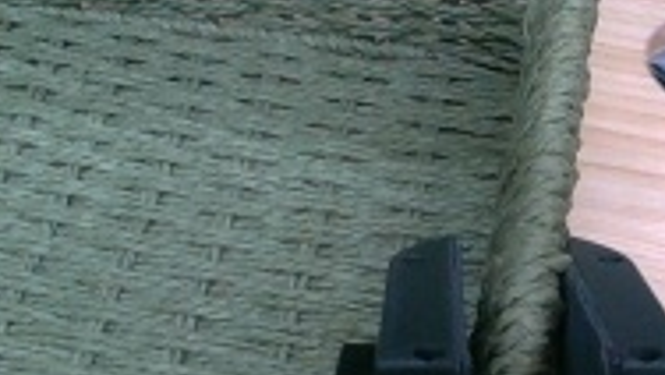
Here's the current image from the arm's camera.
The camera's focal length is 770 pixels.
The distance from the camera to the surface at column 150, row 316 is 8.8in.
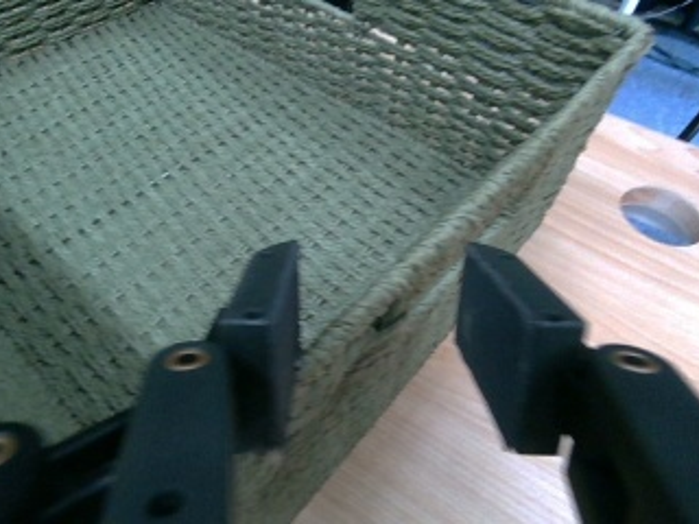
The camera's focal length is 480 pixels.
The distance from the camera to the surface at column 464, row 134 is 11.6in.
